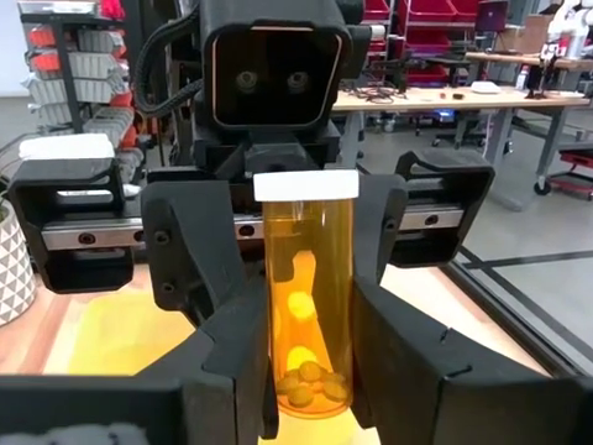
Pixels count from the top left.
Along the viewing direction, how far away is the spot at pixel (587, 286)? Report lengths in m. 2.144
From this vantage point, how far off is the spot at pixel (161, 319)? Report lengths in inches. 18.0
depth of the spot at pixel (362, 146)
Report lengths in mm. 4227
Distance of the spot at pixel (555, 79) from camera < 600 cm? yes
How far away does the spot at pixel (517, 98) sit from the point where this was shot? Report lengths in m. 2.711
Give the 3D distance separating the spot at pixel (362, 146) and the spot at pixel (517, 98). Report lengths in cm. 169.6
